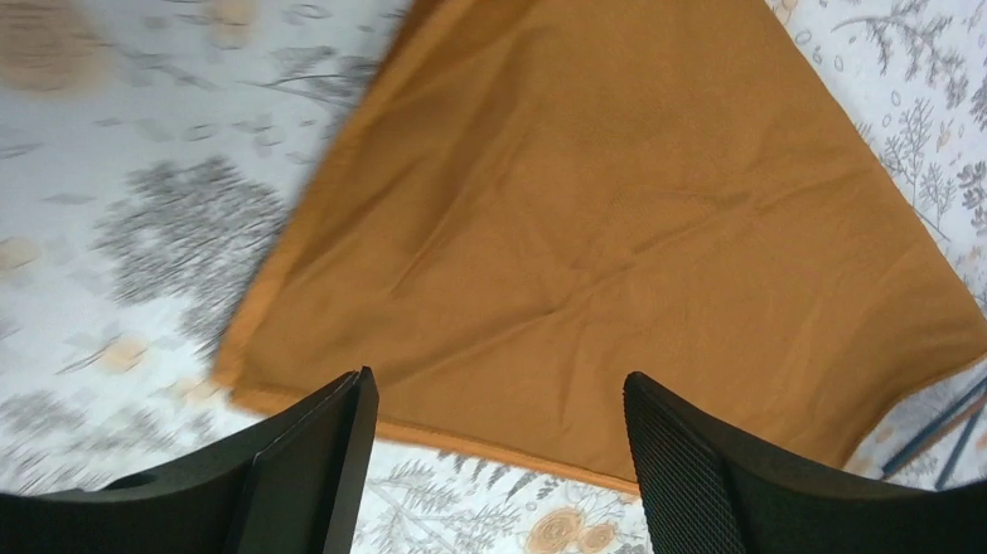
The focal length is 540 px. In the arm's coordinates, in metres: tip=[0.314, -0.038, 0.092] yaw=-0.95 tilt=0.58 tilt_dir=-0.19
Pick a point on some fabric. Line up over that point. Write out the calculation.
Fabric: at (581, 220)
Going straight down, the gripper lands at: (412, 269)
Error right in the image ≈ 0.076 m
Error up in the image ≈ 0.010 m
Image right, in the arm's axes = (cos(yaw), sin(yaw)) = (cos(-0.95), sin(-0.95)) = (0.582, -0.813)
Image up, in the arm's axes = (-sin(yaw), cos(yaw)) = (0.813, 0.582)
Move = error right · image right + error up · image up = 0.076 · (0.582, -0.813) + 0.010 · (0.813, 0.582) = (0.052, -0.056) m
Target = tip + move = (0.314, -0.038) + (0.052, -0.056) = (0.366, -0.094) m
Distance to move = √(0.052² + (-0.056)²) = 0.076 m
Lined up to begin with (within 0.02 m)? 0.076 ≥ 0.02, so no
